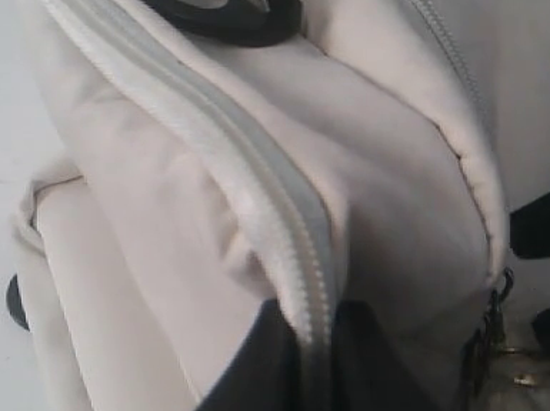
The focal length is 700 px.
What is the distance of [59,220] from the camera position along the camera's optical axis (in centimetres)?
24.8

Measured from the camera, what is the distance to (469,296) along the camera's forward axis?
0.457ft

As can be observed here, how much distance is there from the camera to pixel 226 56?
0.147 m

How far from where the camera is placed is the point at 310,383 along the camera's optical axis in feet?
0.334

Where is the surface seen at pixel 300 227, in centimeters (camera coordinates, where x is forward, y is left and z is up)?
(10.7, -0.4, -0.3)

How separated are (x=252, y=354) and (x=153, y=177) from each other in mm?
48

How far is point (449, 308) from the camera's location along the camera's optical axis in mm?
140

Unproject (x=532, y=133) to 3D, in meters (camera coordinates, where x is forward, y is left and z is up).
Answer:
(0.265, -0.098, 0.028)

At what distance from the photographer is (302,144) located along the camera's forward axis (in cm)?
12.2

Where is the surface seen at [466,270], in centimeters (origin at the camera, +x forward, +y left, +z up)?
(13.5, -3.7, -1.3)

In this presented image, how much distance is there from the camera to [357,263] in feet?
0.397

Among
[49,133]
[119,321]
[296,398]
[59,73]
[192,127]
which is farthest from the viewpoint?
[49,133]

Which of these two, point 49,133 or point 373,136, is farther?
point 49,133

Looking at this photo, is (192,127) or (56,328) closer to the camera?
(192,127)

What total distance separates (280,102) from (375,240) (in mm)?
33

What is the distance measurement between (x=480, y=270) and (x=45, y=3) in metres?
0.105

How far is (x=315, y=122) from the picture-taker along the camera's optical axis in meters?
0.132

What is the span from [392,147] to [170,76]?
0.144ft

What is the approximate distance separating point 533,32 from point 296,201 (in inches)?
8.23

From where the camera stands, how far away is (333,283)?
10.7cm

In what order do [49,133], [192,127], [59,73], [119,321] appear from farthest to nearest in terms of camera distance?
1. [49,133]
2. [119,321]
3. [59,73]
4. [192,127]

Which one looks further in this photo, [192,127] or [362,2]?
[362,2]

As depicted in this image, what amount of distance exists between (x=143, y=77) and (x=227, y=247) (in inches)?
1.46
